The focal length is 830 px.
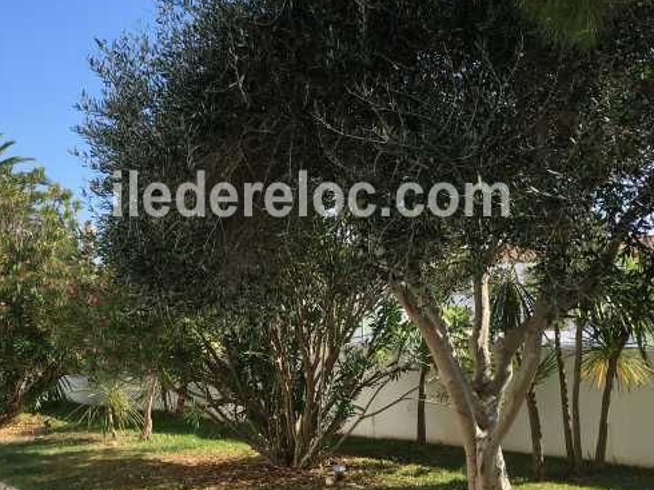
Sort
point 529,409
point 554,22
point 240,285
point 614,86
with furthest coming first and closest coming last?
1. point 529,409
2. point 240,285
3. point 614,86
4. point 554,22

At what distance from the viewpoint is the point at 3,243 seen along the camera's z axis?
54.7ft

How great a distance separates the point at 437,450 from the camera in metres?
13.1

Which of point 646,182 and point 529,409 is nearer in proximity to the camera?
point 646,182

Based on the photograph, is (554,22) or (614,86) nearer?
(554,22)

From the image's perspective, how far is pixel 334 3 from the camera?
576 centimetres

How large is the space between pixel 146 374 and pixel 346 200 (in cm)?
705

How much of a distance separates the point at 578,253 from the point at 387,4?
83.0 inches

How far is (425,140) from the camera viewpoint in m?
4.95

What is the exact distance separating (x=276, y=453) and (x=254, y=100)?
6843mm

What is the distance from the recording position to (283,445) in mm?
11564

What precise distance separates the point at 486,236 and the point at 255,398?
7.13 meters

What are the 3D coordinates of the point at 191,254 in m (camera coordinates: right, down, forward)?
(-1.09, 0.07, 6.68)

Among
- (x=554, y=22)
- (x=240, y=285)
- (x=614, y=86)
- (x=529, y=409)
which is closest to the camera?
(x=554, y=22)

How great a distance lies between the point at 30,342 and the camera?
1624 cm

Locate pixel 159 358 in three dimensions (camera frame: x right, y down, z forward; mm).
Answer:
(-2256, 1520, 11312)

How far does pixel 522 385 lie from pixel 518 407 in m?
0.18

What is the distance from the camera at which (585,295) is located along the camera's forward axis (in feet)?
17.3

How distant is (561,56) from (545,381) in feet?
24.4

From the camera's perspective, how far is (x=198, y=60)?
6.03 metres

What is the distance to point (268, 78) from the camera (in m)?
5.86

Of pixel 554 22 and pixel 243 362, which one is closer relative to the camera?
pixel 554 22

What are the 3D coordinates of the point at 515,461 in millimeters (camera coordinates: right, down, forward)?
(2605, 2975, 11786)
